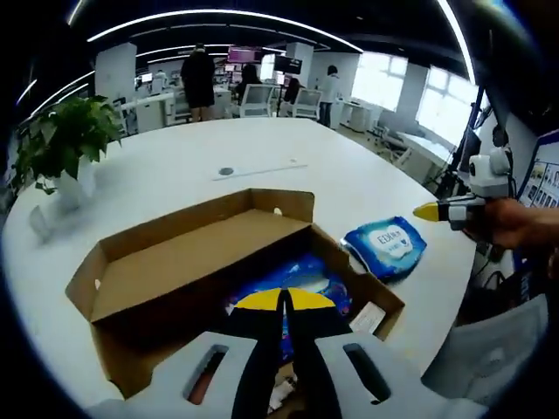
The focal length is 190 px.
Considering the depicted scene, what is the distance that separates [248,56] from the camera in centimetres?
235.7

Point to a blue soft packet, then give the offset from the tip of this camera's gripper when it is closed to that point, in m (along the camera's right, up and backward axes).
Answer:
(306, 274), offset (0.027, -0.030, -0.087)

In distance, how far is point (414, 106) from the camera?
3296mm

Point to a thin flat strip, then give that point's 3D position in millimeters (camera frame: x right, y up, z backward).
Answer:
(262,168), at (-65, 110, -501)

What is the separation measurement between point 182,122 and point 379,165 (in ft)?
9.621

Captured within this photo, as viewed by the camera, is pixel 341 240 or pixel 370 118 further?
pixel 370 118

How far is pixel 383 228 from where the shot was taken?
0.325m

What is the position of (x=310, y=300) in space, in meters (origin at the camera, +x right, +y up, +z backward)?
(0.013, -0.051, -0.092)

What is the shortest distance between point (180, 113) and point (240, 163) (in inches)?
107.88

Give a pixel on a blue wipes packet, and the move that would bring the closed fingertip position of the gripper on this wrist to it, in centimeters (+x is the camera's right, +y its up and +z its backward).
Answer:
(387,247), offset (17.9, -1.9, -15.8)

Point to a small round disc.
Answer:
(227, 171)

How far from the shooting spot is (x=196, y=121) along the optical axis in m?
2.290

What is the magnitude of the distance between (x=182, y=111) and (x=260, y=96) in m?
1.294

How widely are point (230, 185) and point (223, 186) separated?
0.017 metres

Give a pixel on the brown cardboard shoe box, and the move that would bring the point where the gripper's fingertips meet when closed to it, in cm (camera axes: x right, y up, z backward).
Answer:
(175, 262), offset (-12.6, -1.3, -5.7)

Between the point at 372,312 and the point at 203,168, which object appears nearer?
the point at 372,312

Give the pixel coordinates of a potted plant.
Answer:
(65, 140)

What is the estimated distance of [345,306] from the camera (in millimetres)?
199

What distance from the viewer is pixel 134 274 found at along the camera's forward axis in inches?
6.20

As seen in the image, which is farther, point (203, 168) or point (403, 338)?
point (203, 168)

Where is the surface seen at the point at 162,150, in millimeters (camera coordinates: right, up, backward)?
(-443, 204, -529)

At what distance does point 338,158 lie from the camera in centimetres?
64.8

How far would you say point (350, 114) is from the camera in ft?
14.038
